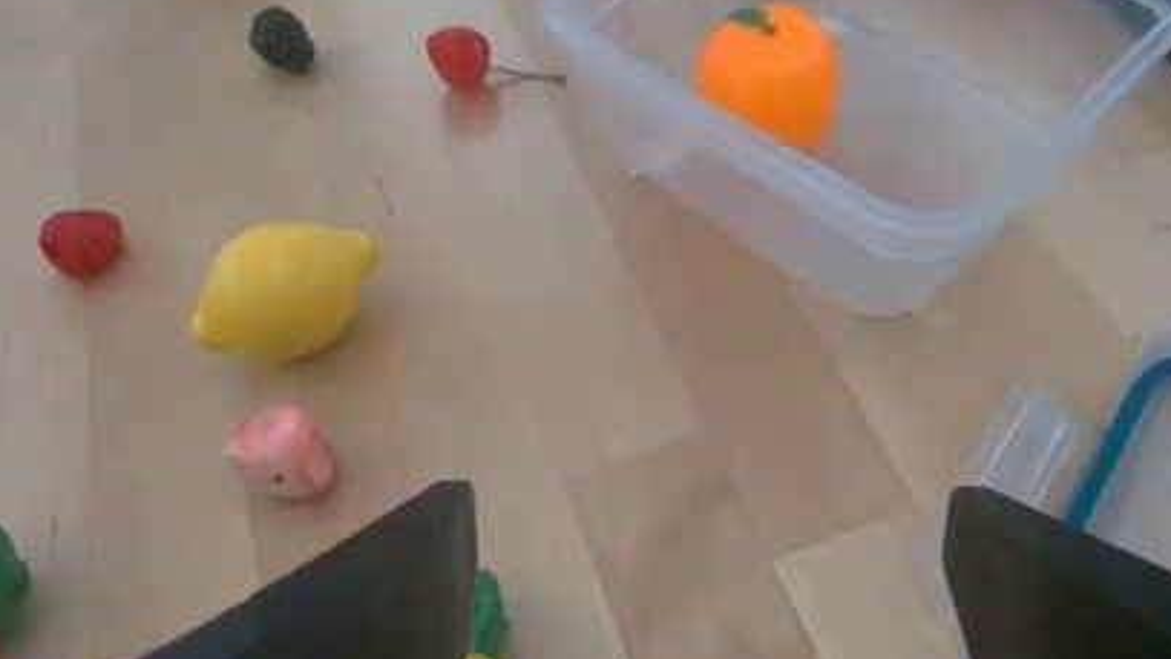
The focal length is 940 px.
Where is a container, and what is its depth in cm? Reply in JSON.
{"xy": [1002, 1], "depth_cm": 40.5}
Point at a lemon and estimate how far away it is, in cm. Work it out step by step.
Location: (286, 274)
Edge pixels: (209, 275), (358, 305)
Apparent span = √((358 - 209)² + (305 - 275)²) = 152 px
Real span ≈ 4.6 cm
Depth = focal length · real span / apparent span = 940 · 4.6 / 152 = 28.4 cm
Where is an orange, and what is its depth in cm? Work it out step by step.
Location: (766, 76)
Edge pixels: (708, 34), (834, 97)
Apparent span = √((834 - 708)² + (97 - 34)²) = 141 px
Real span ≈ 4.9 cm
Depth = focal length · real span / apparent span = 940 · 4.9 / 141 = 32.7 cm
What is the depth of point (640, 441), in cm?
29.2
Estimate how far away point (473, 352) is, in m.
0.315
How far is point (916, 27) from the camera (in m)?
0.398
